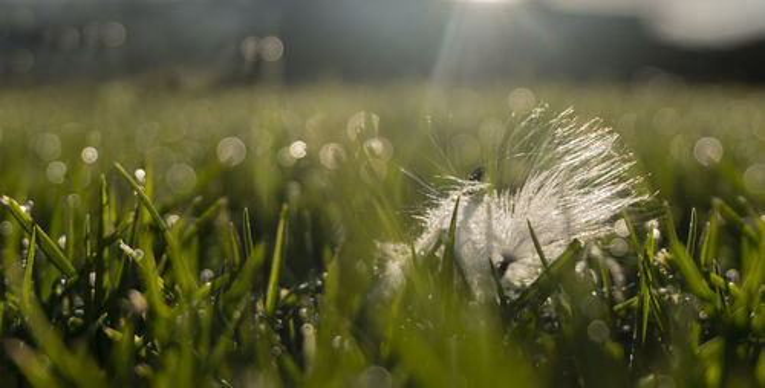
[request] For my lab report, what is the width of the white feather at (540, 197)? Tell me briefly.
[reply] Somewhere near 3.1 centimetres.
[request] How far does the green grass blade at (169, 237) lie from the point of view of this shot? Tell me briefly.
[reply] That's 22.3 centimetres.
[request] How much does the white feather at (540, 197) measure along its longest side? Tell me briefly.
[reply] I'd put the white feather at (540, 197) at 6.4 centimetres.
